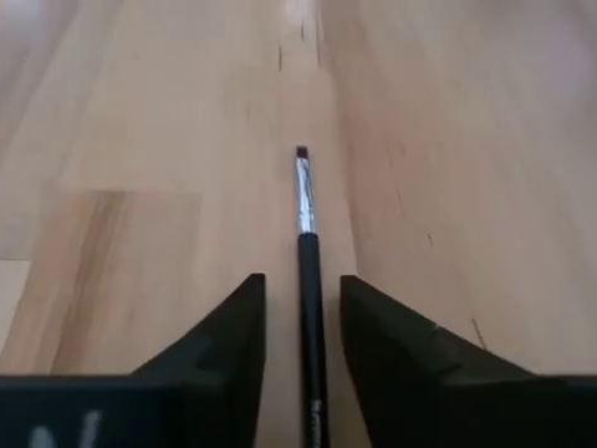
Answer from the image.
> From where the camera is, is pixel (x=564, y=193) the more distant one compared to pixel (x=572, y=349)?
yes
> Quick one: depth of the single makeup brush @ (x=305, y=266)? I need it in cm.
In this image, the depth of the single makeup brush @ (x=305, y=266) is roughly 9.3 cm.
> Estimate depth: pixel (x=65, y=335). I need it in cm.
The camera sees pixel (x=65, y=335) at a depth of 7.8 cm.
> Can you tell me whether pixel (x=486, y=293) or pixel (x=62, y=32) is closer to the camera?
Measured from the camera, the closer of pixel (x=486, y=293) and pixel (x=62, y=32) is pixel (x=486, y=293).
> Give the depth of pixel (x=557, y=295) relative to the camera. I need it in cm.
The image puts pixel (x=557, y=295) at a depth of 9.8 cm.
